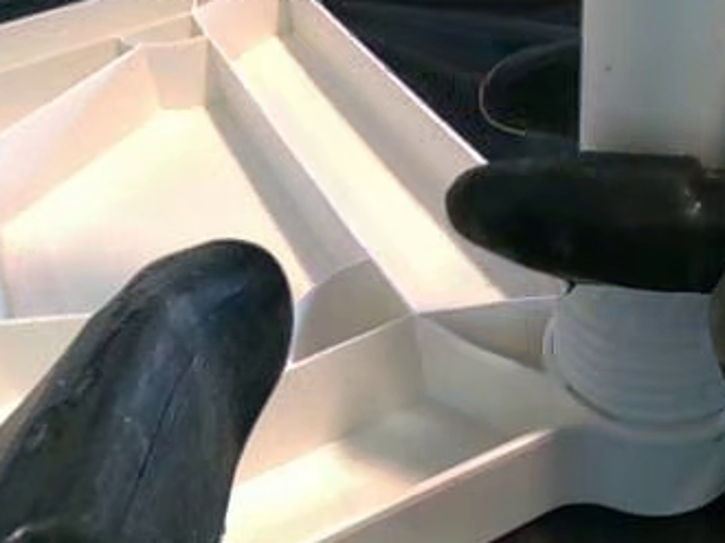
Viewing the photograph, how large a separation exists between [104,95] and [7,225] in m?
0.07

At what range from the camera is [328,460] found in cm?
22.1

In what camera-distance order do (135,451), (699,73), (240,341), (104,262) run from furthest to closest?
(104,262) → (699,73) → (240,341) → (135,451)

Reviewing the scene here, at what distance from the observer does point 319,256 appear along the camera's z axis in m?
0.28

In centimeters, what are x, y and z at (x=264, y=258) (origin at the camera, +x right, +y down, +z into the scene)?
(-1.0, -0.2, 9.9)

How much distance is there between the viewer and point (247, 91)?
0.33 metres

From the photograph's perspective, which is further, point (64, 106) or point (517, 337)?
point (64, 106)

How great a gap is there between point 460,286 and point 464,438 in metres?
0.05

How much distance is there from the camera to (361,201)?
0.30 metres

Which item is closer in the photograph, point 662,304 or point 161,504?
point 161,504

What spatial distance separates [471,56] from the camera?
0.38 m

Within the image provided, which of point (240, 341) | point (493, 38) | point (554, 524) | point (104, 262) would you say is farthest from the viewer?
point (493, 38)

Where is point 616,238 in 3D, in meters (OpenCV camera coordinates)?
(0.046, -0.006, 0.161)

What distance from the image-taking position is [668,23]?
5.97 inches

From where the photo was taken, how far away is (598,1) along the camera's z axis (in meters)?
0.16

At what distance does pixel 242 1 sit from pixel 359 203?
0.437ft

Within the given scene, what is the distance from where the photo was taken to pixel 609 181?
16.1cm

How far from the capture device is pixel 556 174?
0.546ft

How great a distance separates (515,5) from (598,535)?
26.9 centimetres

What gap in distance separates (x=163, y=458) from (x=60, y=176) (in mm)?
290

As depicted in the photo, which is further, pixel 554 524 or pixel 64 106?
pixel 64 106

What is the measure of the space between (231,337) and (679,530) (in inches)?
6.23

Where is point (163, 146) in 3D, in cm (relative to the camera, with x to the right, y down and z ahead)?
(-7.6, -4.9, 34.9)
